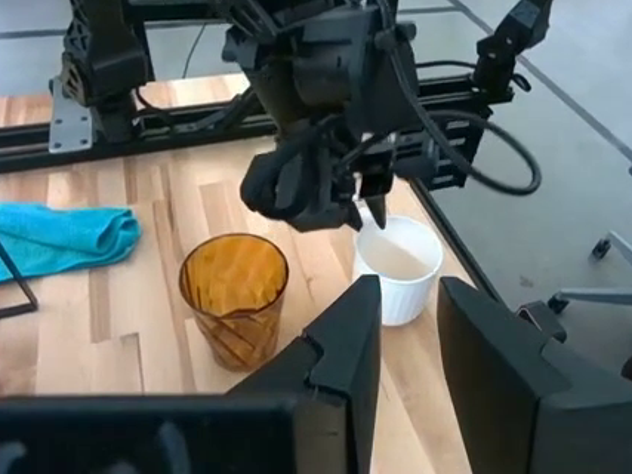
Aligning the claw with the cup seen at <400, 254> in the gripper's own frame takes 2.4 cm to the right and 16.4 cm down.
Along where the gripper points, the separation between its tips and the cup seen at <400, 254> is 37.5 cm.
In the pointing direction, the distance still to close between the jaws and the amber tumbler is 31.4 cm.
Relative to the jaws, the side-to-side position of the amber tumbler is 14.0 cm to the left.
